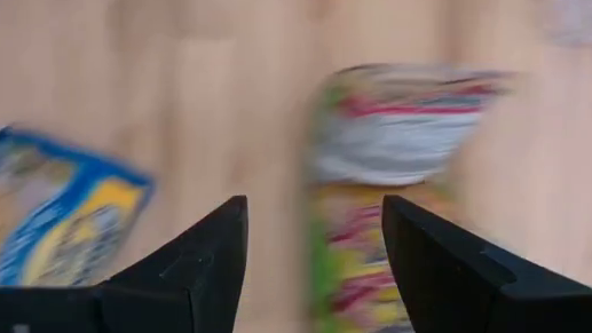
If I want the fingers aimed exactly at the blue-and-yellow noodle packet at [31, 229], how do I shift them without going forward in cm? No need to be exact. 20 left / 10 down
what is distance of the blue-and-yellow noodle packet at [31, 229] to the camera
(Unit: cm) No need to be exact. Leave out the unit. 27
